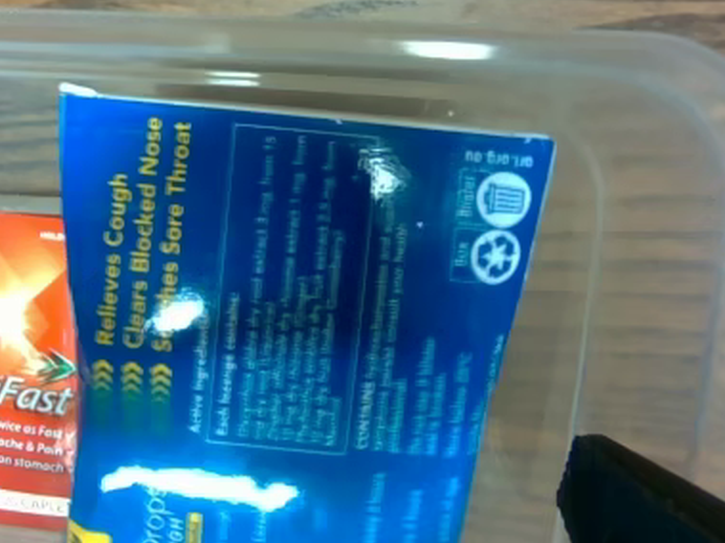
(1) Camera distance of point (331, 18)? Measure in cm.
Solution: Around 17.1 cm
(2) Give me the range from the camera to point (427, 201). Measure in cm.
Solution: Around 10.8 cm
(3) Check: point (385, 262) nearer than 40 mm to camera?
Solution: Nope
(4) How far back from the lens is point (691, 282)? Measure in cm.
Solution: Around 19.2 cm
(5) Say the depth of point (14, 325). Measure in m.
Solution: Around 0.147 m
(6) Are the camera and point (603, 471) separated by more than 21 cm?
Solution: Nope
